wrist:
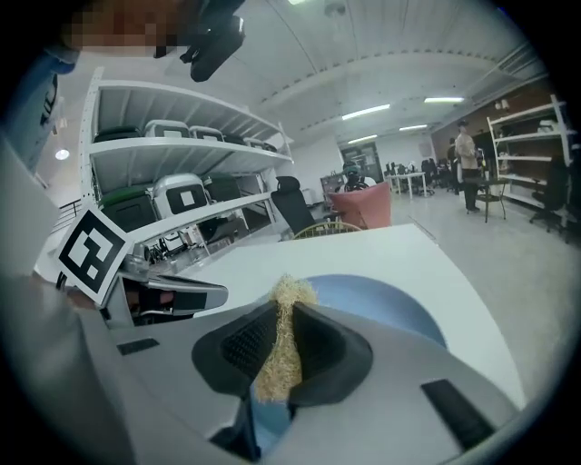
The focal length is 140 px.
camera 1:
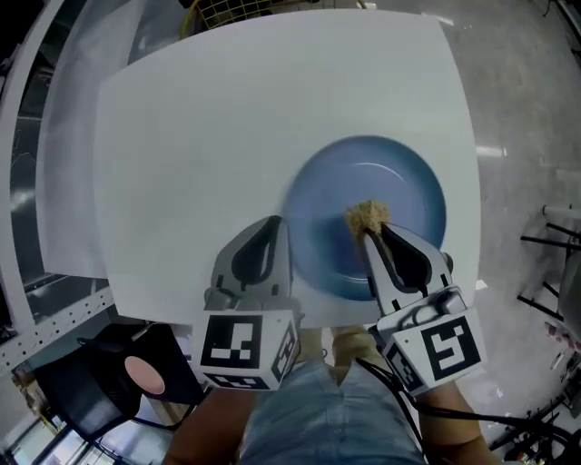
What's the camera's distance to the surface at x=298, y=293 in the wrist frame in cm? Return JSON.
{"answer_cm": 11.4}

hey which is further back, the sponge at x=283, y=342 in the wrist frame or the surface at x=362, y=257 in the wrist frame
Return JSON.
{"answer": "surface at x=362, y=257 in the wrist frame"}

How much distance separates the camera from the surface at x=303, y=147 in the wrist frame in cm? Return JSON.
{"answer_cm": 454.3}

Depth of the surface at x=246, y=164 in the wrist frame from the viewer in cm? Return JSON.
{"answer_cm": 139.4}

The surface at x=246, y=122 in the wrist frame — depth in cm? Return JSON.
{"answer_cm": 117.7}

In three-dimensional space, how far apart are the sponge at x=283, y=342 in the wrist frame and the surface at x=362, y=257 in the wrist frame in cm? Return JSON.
{"answer_cm": 26.9}

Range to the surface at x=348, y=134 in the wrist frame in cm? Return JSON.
{"answer_cm": 422.9}

